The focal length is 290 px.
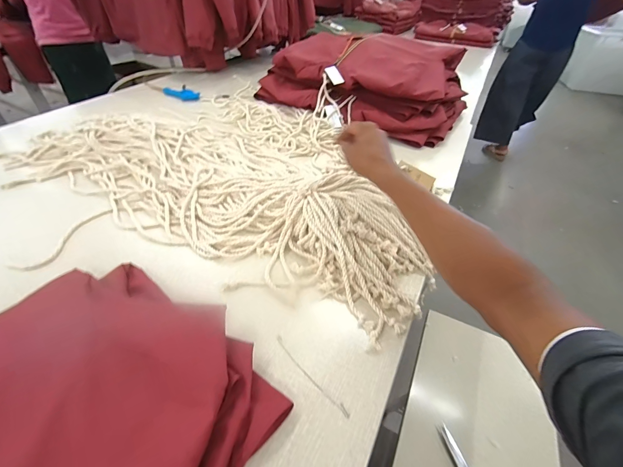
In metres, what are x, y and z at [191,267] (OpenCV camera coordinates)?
(-0.199, 0.057, 0.490)

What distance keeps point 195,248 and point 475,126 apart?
262.7 centimetres

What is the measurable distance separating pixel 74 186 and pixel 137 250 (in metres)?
0.275

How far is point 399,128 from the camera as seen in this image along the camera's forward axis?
0.828 metres

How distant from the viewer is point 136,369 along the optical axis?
12.06 inches

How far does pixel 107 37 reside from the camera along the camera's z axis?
1.294 metres

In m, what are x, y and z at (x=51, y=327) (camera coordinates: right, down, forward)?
(-0.294, 0.107, 0.334)

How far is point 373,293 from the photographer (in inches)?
17.90

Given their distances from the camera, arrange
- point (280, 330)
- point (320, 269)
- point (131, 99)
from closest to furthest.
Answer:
point (280, 330) < point (320, 269) < point (131, 99)

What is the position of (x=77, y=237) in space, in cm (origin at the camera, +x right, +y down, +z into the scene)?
(-42.2, 0.8, 53.2)

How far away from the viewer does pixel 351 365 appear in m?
0.385

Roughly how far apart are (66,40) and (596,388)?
2315 mm

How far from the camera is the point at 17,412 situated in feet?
0.904

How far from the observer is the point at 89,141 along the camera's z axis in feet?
2.349

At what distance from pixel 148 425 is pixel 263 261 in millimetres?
271

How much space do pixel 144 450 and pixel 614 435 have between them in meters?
0.348

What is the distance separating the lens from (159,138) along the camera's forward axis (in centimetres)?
72.3

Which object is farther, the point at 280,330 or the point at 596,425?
the point at 280,330

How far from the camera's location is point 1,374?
0.301 m

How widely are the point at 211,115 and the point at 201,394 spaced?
0.862 m

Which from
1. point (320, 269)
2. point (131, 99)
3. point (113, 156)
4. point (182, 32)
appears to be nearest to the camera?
point (320, 269)

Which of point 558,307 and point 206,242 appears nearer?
point 558,307

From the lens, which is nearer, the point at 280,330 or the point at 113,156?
the point at 280,330
